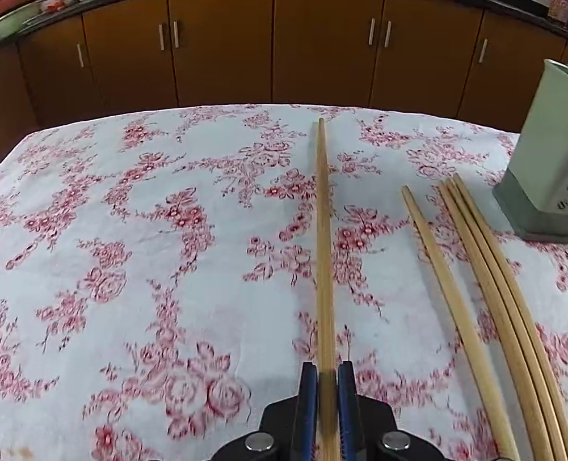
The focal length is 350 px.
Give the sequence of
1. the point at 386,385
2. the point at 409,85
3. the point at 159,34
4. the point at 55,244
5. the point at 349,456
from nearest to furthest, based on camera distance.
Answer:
the point at 349,456 → the point at 386,385 → the point at 55,244 → the point at 159,34 → the point at 409,85

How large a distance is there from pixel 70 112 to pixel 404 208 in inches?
62.94

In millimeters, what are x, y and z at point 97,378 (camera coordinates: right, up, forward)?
(-78, -56, 119)

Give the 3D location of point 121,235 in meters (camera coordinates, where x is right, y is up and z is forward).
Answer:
(-0.090, 0.000, 0.180)

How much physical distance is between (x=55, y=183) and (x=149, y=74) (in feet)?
3.919

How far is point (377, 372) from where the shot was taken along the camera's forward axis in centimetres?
12.2

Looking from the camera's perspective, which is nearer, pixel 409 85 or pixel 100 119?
pixel 100 119

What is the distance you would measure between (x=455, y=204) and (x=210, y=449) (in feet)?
0.612

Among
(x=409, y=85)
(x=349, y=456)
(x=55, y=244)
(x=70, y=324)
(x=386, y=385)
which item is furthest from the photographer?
(x=409, y=85)

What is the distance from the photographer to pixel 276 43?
113.4cm

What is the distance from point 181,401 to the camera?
0.114 m

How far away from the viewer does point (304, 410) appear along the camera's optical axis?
0.079 m

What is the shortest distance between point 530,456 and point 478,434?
27 millimetres

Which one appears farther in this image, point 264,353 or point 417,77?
point 417,77

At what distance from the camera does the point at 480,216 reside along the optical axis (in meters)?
0.185

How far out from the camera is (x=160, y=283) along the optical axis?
0.155m

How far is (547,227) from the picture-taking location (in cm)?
17.2

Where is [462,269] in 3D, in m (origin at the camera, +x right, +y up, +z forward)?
(0.090, -0.018, 0.160)

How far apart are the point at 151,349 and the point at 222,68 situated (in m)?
1.270

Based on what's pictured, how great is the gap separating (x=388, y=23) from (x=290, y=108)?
105.4 cm

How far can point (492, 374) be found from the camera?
0.385ft

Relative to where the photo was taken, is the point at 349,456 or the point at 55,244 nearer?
the point at 349,456

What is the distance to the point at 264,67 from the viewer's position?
1198 millimetres
